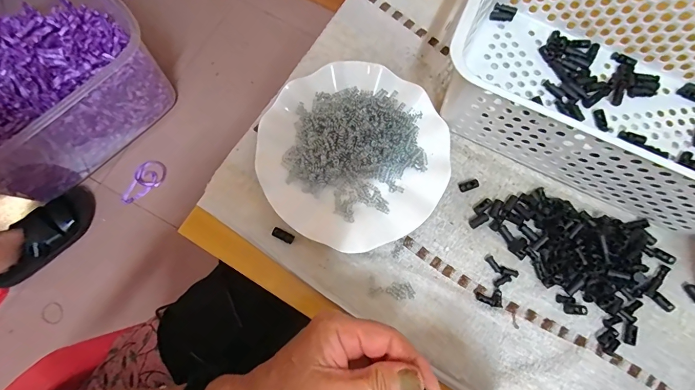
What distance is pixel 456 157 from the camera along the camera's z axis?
1.247ft

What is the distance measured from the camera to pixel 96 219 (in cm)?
83.9

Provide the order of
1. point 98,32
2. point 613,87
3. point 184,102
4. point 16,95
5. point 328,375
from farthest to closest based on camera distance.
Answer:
point 184,102 → point 98,32 → point 16,95 → point 613,87 → point 328,375

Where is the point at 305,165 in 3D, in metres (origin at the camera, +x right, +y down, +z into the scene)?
(-0.041, -0.029, 0.360)

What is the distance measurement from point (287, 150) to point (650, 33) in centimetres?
39.0

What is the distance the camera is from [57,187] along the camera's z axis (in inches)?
31.88

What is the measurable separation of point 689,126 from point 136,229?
3.236 ft

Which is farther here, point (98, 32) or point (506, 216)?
point (98, 32)

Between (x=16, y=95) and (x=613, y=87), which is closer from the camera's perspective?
(x=613, y=87)

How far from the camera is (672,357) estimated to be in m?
0.34

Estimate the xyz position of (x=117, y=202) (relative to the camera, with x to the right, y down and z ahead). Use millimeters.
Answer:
(-535, 18, 858)

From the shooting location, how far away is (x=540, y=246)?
354mm

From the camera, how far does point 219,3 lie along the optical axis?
95.0cm

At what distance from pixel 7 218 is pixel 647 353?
121.7 cm

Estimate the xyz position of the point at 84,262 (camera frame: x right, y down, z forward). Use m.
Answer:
(-0.589, 0.151, 0.826)

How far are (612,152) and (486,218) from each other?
0.385ft

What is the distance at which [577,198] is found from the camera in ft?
1.20

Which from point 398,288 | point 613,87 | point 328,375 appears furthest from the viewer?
point 613,87

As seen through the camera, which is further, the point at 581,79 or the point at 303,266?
the point at 581,79

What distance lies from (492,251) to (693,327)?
19.8 centimetres

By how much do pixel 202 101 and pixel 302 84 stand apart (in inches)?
25.76

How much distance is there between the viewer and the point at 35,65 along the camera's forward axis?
28.38 inches

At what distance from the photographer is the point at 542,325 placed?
345 mm
